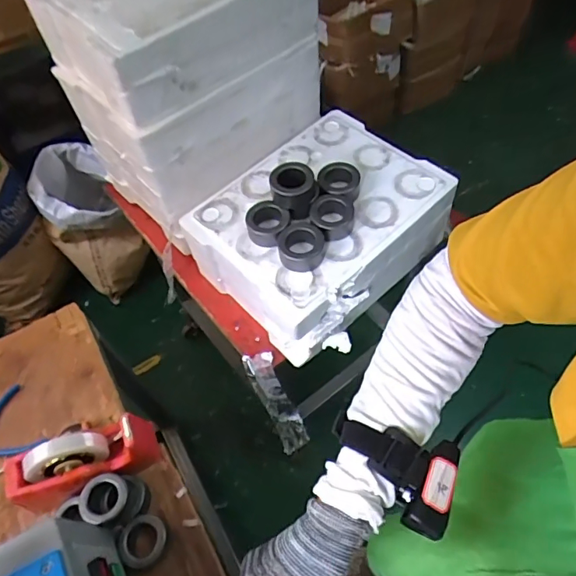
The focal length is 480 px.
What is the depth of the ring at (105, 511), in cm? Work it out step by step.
Edge pixels: (103, 474), (103, 524)
Physical size ~ 7.2 cm
Size in pixels = 524 - 474 = 50 px
Distance = focal length * physical size / size in pixels = 480 * 7.2 / 50 = 69.1 cm
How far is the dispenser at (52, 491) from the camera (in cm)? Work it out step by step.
Edge pixels: (5, 494), (156, 436)
Physical size ~ 24.6 cm
Size in pixels = sqrt((156 - 5)**2 + (494 - 436)**2) = 162 px
Distance = focal length * physical size / size in pixels = 480 * 24.6 / 162 = 72.9 cm
